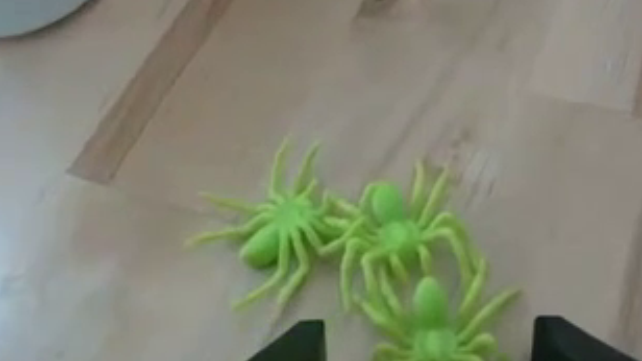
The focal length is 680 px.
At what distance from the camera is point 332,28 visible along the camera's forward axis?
14.3 centimetres

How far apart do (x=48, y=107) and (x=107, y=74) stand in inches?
0.56

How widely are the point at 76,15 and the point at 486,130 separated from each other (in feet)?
0.336

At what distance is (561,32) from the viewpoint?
0.426 ft

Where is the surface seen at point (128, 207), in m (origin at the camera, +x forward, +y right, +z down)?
(0.131, -0.036, 0.005)

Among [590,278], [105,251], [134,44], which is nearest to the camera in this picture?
[590,278]

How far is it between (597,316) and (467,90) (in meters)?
0.048

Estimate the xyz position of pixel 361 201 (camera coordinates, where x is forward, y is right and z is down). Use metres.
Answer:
(0.119, 0.007, 0.004)

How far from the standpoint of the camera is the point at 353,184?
121 mm

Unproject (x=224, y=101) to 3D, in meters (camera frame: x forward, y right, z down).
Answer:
(0.139, -0.019, -0.016)

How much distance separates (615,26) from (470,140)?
0.125 feet

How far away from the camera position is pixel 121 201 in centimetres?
13.2

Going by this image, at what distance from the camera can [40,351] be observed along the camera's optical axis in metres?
0.120

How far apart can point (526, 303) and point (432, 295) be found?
0.015 m

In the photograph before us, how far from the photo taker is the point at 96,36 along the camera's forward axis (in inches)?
6.31

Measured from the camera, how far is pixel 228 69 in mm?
144

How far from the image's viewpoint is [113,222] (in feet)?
0.427

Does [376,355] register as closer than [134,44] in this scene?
Yes

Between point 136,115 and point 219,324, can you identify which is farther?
point 136,115

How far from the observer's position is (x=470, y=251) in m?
0.109

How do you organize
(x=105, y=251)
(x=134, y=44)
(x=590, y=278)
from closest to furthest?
(x=590, y=278) → (x=105, y=251) → (x=134, y=44)
